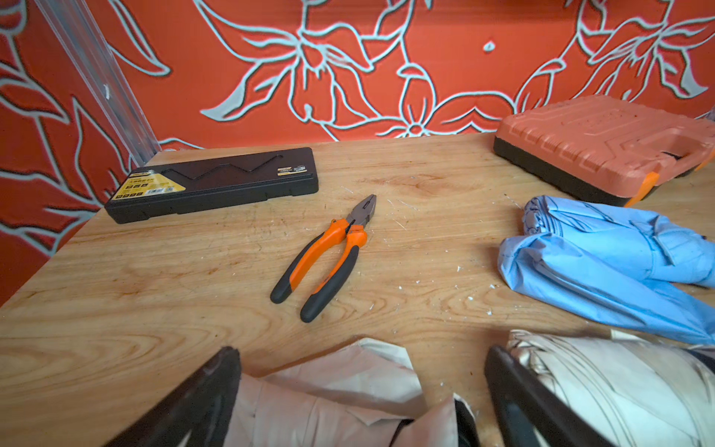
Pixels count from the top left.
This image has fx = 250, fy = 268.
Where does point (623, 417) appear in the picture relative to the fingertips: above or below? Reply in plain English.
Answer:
In the picture, point (623, 417) is below the fingertips.
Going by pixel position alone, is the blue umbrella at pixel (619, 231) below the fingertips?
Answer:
No.
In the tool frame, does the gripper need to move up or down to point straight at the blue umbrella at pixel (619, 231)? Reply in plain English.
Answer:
Move down.
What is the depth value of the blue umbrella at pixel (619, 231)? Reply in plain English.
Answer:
That's 22.5 cm.
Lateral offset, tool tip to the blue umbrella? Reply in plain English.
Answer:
Should be 23.1 cm right.
